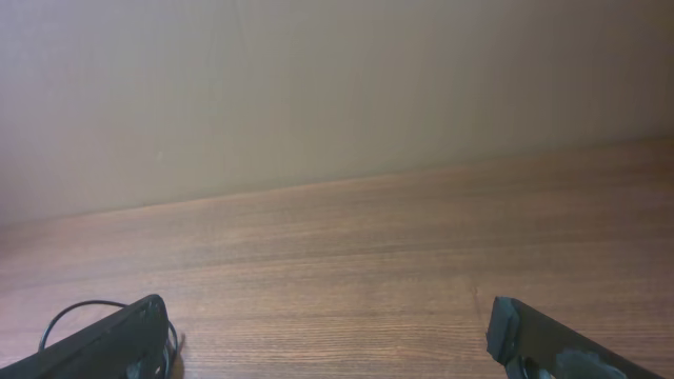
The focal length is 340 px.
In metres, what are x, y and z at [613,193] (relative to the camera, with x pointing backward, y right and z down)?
(-0.429, 0.355, 0.006)

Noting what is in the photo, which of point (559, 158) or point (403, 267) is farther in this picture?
point (559, 158)

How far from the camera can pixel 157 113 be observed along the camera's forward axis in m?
0.63

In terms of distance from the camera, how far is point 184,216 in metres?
0.63

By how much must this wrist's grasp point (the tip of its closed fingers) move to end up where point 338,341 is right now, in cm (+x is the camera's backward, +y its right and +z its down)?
(-21.8, 0.5, 10.6)

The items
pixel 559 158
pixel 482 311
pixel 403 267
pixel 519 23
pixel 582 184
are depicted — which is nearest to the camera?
pixel 482 311

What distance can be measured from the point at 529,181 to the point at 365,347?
1.175ft

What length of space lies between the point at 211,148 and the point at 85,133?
0.846 ft

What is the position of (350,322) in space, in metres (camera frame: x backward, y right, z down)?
(-0.329, 0.016, 0.130)

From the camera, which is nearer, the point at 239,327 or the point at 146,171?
the point at 239,327

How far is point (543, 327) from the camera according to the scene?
0.07 m

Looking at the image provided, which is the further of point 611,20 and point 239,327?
point 611,20

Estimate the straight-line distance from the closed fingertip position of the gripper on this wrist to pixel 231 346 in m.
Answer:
0.28

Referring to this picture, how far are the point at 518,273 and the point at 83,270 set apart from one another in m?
0.61

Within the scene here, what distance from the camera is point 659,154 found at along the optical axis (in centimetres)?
49.3

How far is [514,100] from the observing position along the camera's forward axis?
1.806 feet

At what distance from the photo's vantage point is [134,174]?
0.70 m

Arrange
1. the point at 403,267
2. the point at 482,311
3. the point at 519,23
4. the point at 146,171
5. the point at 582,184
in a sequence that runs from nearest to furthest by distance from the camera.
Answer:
the point at 482,311
the point at 403,267
the point at 582,184
the point at 519,23
the point at 146,171

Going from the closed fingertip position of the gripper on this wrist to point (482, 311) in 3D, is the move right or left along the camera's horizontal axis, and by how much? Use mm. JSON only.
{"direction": "right", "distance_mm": 136}

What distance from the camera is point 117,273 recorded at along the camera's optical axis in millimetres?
499

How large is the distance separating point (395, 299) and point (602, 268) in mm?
201

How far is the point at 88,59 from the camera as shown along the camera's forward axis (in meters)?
0.60

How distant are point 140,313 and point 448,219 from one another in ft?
1.38

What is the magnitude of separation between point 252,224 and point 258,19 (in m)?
0.33

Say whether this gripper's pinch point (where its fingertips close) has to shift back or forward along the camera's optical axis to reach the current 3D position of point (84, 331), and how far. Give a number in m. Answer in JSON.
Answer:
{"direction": "back", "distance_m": 0.026}

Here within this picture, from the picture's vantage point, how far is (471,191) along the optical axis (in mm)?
506

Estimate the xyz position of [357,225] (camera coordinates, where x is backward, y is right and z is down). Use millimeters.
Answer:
(-485, 34, 53)
